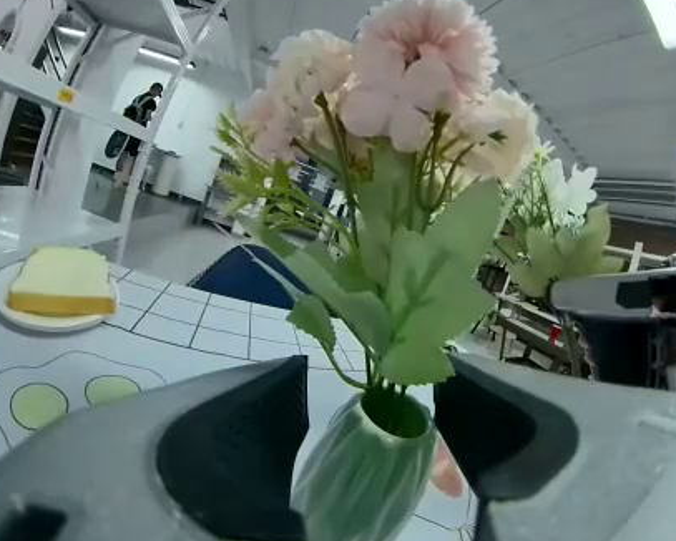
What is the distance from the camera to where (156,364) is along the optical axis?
0.234m

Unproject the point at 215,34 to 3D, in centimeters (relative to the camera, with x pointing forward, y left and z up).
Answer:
(261.2, 198.0, 337.0)

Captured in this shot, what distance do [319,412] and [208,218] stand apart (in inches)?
187.48

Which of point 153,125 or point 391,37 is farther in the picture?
point 153,125

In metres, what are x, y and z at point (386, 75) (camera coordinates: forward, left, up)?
(0.072, -0.015, 0.069)

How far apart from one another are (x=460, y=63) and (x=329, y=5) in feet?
9.836

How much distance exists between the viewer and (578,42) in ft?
2.951

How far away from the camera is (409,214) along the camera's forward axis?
0.086 m

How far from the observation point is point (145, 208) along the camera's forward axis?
11.472ft

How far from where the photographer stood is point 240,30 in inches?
83.04

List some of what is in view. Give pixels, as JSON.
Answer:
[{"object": "green ribbed vase", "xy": [361, 480]}]

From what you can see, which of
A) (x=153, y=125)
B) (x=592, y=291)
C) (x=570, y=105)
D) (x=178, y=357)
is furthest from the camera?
(x=570, y=105)

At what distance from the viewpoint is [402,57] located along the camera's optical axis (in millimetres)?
68

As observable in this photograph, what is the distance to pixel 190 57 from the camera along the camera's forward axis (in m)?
0.835

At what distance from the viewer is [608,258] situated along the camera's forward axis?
134 millimetres

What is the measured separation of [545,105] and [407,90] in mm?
3288

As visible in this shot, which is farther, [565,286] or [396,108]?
[565,286]

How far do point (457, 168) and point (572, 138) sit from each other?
12.331 ft
